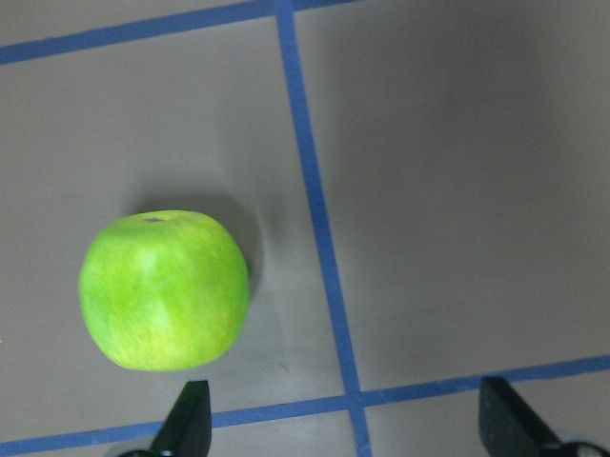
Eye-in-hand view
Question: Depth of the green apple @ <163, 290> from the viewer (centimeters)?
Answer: 20.6 cm

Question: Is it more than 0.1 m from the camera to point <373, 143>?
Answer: yes

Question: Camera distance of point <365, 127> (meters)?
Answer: 0.254 m

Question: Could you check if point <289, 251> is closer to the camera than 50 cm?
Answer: yes

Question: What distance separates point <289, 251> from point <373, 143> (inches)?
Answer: 3.2 in

